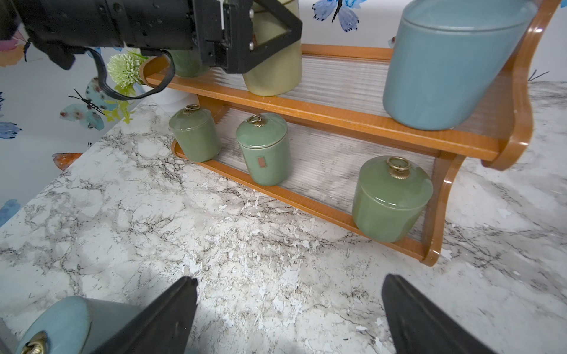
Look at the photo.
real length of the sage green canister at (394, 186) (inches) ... 3.8
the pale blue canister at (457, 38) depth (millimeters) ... 125
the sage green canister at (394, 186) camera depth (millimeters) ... 211
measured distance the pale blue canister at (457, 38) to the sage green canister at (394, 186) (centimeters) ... 12.6
